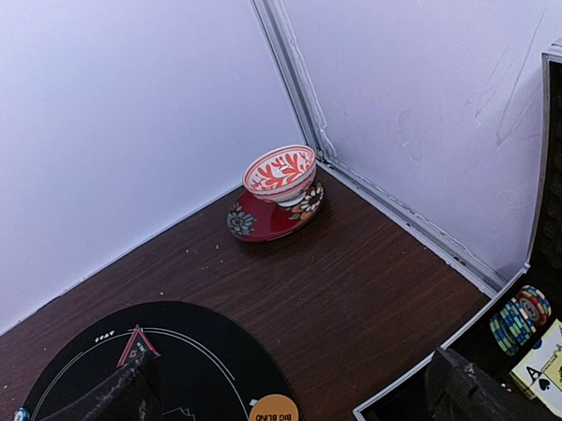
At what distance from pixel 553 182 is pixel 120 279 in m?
0.607

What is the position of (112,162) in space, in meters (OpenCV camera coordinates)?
(-0.301, -0.084, 0.509)

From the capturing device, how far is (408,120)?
13.81 inches

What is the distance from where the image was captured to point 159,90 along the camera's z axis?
1.602 ft

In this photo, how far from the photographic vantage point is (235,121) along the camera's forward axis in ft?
1.865

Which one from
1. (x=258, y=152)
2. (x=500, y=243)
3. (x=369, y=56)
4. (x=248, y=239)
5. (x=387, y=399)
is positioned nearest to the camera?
(x=387, y=399)

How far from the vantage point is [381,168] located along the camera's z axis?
48.1 centimetres

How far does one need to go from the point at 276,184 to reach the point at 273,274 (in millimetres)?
166

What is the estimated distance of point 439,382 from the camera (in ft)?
0.277

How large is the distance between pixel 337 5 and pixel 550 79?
0.955 ft

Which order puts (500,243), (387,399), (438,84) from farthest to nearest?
(500,243) → (438,84) → (387,399)

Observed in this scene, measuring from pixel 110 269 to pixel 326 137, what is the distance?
19.47 inches

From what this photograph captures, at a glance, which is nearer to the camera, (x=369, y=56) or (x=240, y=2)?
(x=369, y=56)

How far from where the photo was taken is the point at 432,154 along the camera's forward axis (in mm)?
342

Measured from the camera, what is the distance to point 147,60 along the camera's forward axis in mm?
456

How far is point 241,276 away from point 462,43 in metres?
0.370

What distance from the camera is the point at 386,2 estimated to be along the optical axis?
263 millimetres

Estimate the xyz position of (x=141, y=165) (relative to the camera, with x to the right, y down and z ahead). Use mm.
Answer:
(-253, -80, 534)

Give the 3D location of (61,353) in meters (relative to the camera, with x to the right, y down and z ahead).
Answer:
(-0.368, 0.238, 0.408)

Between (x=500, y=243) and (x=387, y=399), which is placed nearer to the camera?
(x=387, y=399)

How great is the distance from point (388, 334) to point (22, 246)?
0.660 meters

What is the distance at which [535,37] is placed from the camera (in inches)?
5.84

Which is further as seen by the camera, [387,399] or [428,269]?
[428,269]
